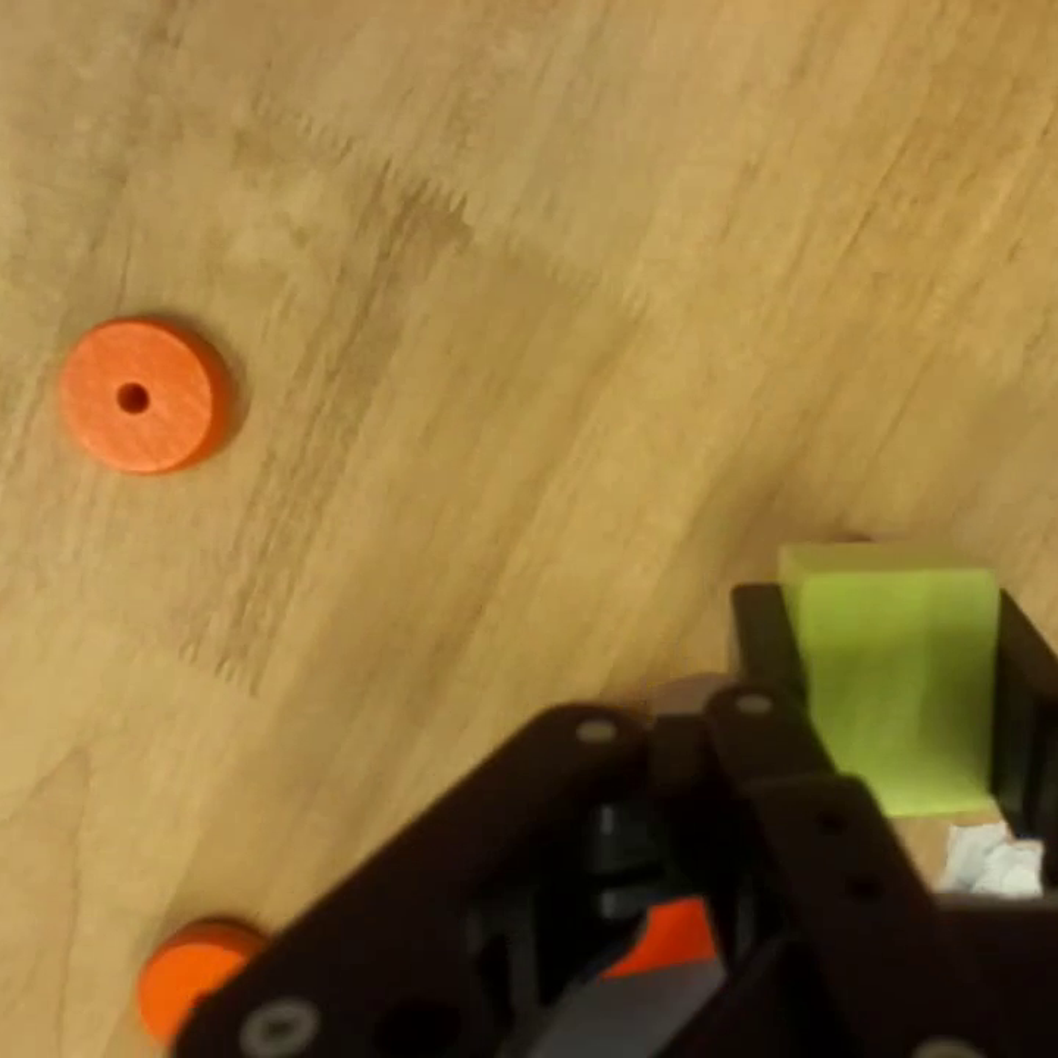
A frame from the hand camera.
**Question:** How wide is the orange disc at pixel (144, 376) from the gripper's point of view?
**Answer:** Maybe 1.5 inches.

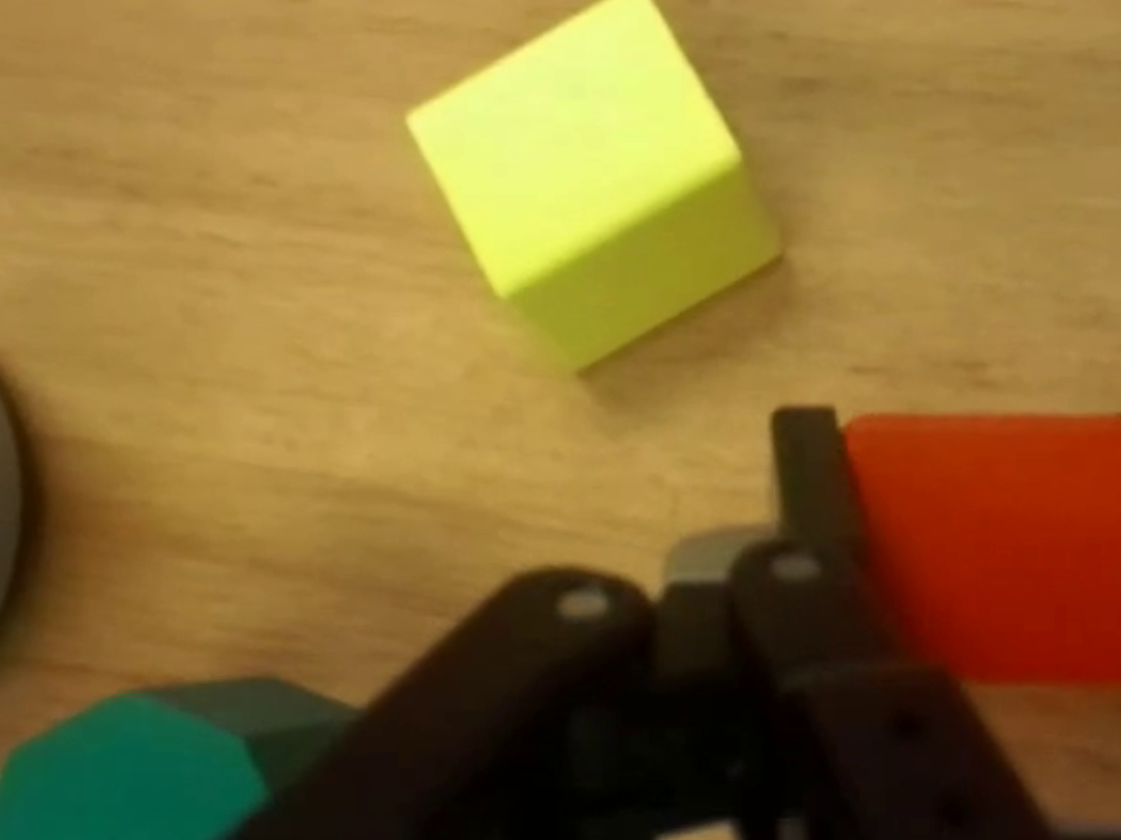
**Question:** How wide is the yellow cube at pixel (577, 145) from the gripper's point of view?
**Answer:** Maybe 1.3 inches.

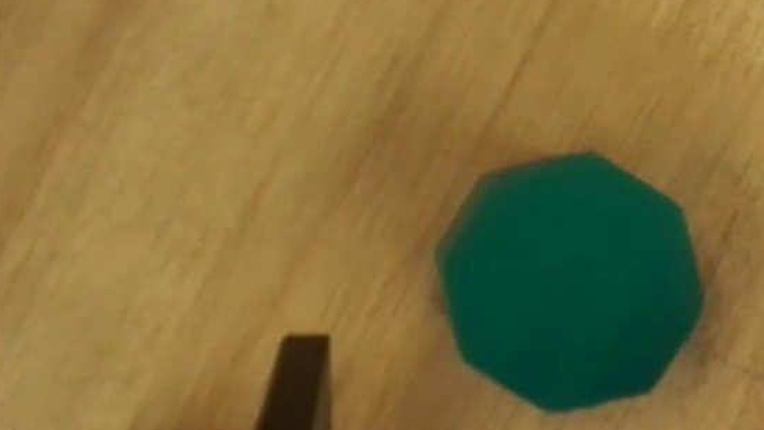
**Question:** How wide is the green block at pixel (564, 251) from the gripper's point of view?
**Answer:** Maybe 1.6 inches.

